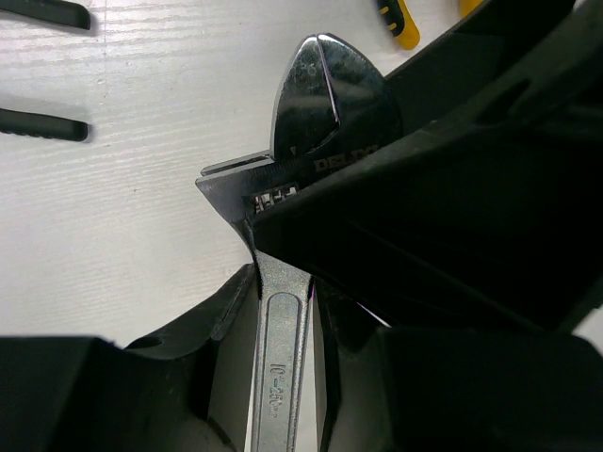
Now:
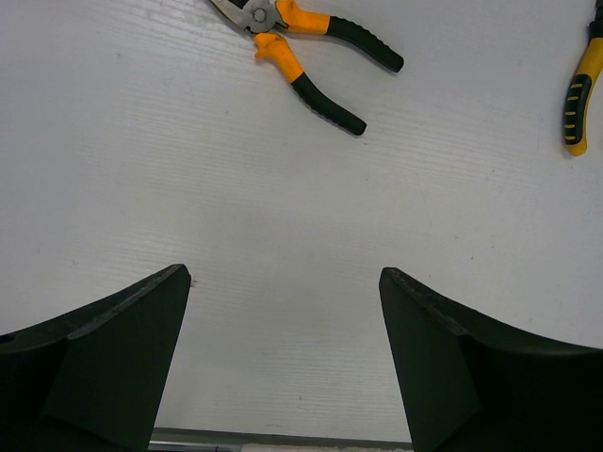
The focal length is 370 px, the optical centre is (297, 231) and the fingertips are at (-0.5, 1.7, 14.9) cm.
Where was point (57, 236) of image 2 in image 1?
out of view
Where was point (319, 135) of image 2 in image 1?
[35, 154]
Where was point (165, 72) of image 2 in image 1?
out of view
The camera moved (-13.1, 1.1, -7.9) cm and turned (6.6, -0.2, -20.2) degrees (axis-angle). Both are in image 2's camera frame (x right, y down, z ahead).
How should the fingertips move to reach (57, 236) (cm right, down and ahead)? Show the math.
Same point in image 1: out of view, so can't triangulate
Depth ≈ 26.0 cm
Right of the camera ≈ -17.1 cm
Down from the camera ≈ 0.3 cm
From the fingertips = (right, down, depth) − fingertips = (-17.1, 0.3, 26.0) − (-0.5, 1.7, 14.9) = (-16.6, -1.4, 11.1) cm
Is that point where the fingertips would close? no
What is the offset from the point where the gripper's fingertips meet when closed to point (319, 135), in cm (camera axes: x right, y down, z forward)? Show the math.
Same point in image 1: (35, 154)
Lens distortion: small
Without the rotation = (35, 154) rotated by (-6.6, 0.2, 20.2) degrees = (79, 115)
Shift in x = 79 − 319 = -240 px
Pixels from centre = 79 − 297 = -218 px
Depth = (focal length × move right − pixels from centre × move ahead) / shift = (370 × (-13.1) − (-218) × (-7.9)) / (-240) = (-4847 − 1722.2) / (-240) = -6569.2 / (-240) = 27.4 cm
Right of the camera = (x − centre x) × depth / focal length = (319 − 297) × 27.4 / 370 = 1.6 cm
Down from the camera = (y − centre y) × depth / focal length = (135 − 231) × 27.4 / 370 = -7.1 cm
From the fingertips = (right, down, depth) − fingertips = (1.6, -7.1, 27.4) − (-0.5, 1.7, 14.9) = (2.1, -8.8, 12.5) cm
Is that point where the fingertips would close? no
